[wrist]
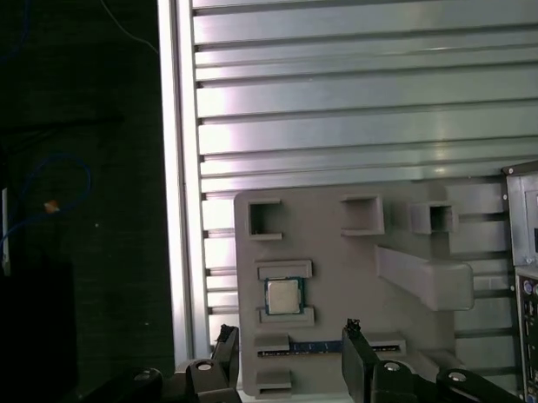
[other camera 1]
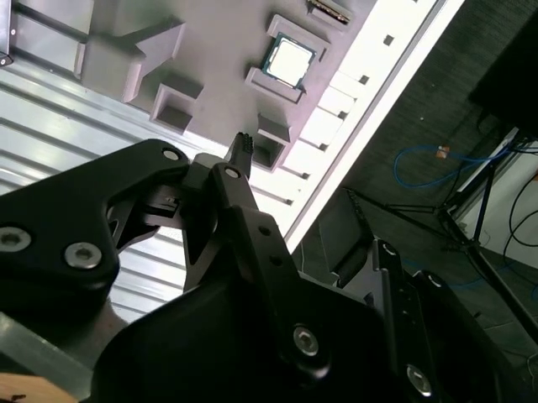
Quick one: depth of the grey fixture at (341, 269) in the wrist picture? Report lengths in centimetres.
35.0

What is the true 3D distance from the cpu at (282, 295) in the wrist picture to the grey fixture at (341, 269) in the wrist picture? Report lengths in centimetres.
6.6

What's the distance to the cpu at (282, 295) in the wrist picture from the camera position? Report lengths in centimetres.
33.7

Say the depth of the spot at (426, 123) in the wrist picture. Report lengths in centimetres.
36.1

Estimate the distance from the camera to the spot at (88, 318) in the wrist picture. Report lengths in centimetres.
120.7

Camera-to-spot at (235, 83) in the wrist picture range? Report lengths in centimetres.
36.8

